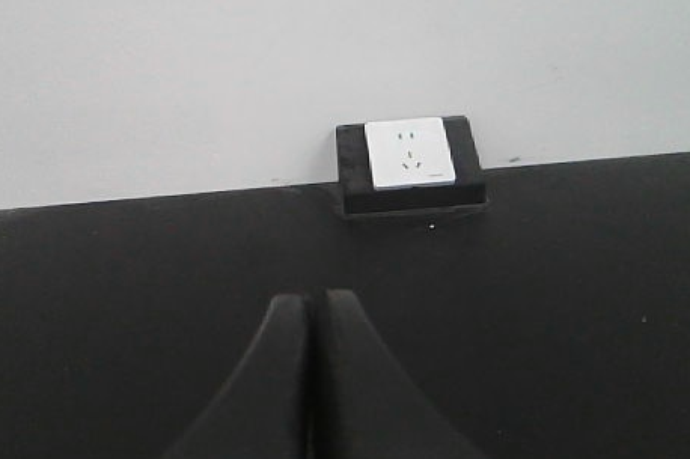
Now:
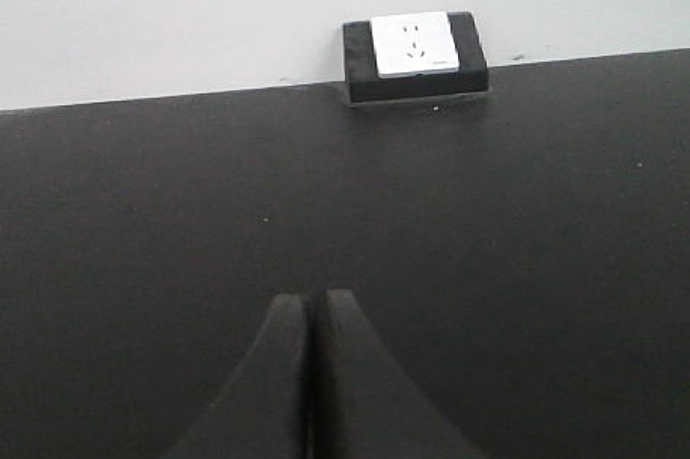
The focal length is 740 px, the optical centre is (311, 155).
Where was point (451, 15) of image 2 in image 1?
[446, 121]
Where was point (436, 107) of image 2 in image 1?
[432, 225]
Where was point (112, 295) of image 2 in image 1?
out of view
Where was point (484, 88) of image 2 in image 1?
[481, 200]
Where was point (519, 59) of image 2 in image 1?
[515, 161]
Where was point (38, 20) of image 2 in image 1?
[23, 121]
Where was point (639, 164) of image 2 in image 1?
[644, 319]
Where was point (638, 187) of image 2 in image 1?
[644, 353]
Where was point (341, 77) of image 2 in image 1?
[334, 179]
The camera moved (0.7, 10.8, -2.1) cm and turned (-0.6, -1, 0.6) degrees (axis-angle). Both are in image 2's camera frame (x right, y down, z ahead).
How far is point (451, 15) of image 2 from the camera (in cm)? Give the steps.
Match in image 1: (446, 121)
Lens distortion: small
Corrected for the turn = (446, 121) rotated by (0.6, 1, -0.6) degrees = (459, 112)
Disparity in y = 112 - 15 = 97 px
Pixels from centre = 112 - 155 = -43 px
Depth = (focal length · move down - pixels from centre · move ahead) / disparity = (740 · 10.8 - (-43) · (-2.1)) / 97 = (7992 - 90.3) / 97 = 7901.7 / 97 = 81.5 cm
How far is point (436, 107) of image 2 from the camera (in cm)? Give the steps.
Match in image 1: (432, 225)
Lens distortion: small
Corrected for the turn = (432, 225) rotated by (0.6, 1, -0.6) degrees = (446, 216)
Disparity in y = 216 - 107 = 109 px
Pixels from centre = 216 - 155 = 61 px
Depth = (focal length · move down - pixels from centre · move ahead) / disparity = (740 · 10.8 - 61 · (-2.1)) / 109 = (7992 - (-128.1)) / 109 = 8120.1 / 109 = 74.5 cm
